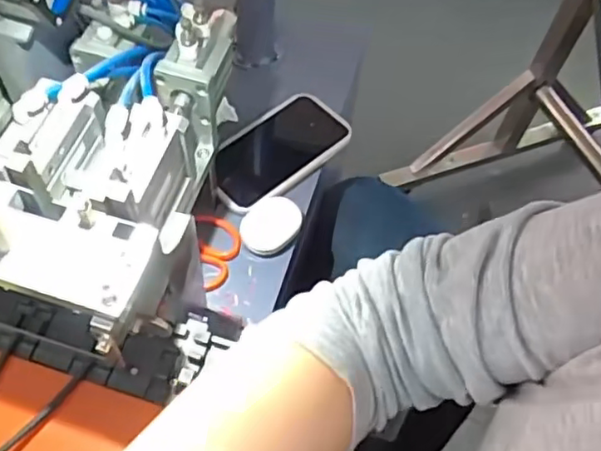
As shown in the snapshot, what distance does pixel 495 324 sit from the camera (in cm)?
27.9

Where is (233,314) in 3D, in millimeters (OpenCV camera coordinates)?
(-59, 77, 539)

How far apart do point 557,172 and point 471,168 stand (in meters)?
0.21

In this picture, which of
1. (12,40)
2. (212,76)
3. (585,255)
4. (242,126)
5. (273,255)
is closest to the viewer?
(585,255)

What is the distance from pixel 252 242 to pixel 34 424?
258 millimetres

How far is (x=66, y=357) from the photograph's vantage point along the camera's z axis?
1.226 feet

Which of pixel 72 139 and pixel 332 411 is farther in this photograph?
pixel 72 139

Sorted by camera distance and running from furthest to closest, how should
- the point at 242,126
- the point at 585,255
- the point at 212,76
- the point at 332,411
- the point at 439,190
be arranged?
the point at 439,190 → the point at 242,126 → the point at 212,76 → the point at 332,411 → the point at 585,255

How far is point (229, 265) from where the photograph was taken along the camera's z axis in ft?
1.84

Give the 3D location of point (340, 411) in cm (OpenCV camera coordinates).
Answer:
(1.9, 9.1, 30.6)

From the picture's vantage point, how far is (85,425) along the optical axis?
357mm

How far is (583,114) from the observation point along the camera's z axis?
135.3 centimetres

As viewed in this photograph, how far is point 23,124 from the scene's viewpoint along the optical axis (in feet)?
1.38

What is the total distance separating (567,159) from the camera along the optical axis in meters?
1.39

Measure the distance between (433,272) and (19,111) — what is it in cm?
29.9

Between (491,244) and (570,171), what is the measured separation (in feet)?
4.01

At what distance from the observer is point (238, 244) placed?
0.56m

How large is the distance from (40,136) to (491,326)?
323 mm

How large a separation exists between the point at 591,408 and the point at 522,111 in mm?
1121

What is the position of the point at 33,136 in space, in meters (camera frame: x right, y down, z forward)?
(-0.186, -0.062, 0.425)

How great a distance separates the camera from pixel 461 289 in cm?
28.8

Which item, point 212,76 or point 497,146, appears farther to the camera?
point 497,146
